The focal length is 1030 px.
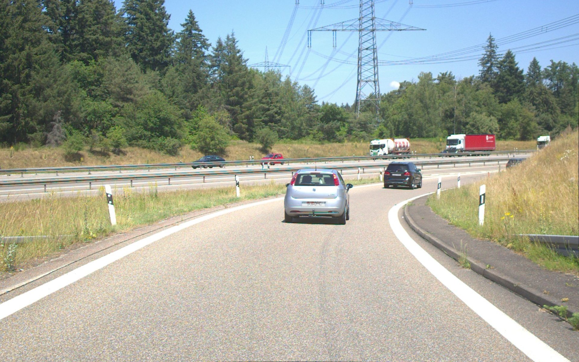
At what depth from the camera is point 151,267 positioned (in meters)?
15.4

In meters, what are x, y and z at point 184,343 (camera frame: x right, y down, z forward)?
(-0.90, 1.45, 9.07)

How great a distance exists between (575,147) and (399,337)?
3283 centimetres

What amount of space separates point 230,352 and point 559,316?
4.16 metres

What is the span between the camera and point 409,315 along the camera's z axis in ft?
36.1

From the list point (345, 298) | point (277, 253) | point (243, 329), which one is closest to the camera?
point (243, 329)

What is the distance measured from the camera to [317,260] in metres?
17.2

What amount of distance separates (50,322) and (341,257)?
8.47 metres

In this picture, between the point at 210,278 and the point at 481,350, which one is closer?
the point at 481,350

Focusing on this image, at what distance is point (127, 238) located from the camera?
2132 centimetres

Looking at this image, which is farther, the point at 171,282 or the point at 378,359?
the point at 171,282

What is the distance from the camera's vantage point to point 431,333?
392 inches

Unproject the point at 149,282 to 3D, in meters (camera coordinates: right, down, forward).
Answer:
(-1.81, 1.37, 13.54)

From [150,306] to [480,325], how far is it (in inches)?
142

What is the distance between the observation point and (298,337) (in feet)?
31.0

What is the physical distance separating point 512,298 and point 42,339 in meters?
6.10

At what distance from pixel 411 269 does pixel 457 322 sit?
5.31 metres

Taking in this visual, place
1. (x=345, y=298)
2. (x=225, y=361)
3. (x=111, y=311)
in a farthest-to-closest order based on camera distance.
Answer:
1. (x=345, y=298)
2. (x=111, y=311)
3. (x=225, y=361)

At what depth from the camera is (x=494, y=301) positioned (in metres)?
12.3

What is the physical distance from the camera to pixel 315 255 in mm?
18159

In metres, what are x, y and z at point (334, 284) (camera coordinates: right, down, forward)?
(0.63, 1.42, 13.80)

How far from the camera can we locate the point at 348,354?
8.67 m

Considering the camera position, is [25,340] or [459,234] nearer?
[25,340]
